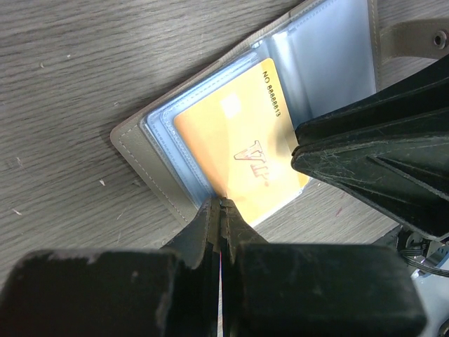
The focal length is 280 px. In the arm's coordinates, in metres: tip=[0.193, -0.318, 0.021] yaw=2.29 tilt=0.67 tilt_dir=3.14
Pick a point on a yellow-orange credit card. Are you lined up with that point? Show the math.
Yellow-orange credit card: pixel (237, 133)
Going straight down, the gripper lands at: (211, 196)
Error right in the picture ≈ 0.008 m
Error up in the picture ≈ 0.040 m
Picture right, in the arm's axes = (cos(yaw), sin(yaw)) = (cos(2.29), sin(2.29)) = (-0.659, 0.752)
Picture up, in the arm's axes = (-sin(yaw), cos(yaw)) = (-0.752, -0.659)
Move = error right × picture right + error up × picture up = 0.008 × (-0.659, 0.752) + 0.040 × (-0.752, -0.659) = (-0.035, -0.020) m
Goal = tip + move = (0.193, -0.318) + (-0.035, -0.020) = (0.158, -0.338) m
Length of the move = √((-0.035)² + (-0.020)²) = 0.040 m
Lined up (within 0.02 m)? 0.040 ≥ 0.02, so no
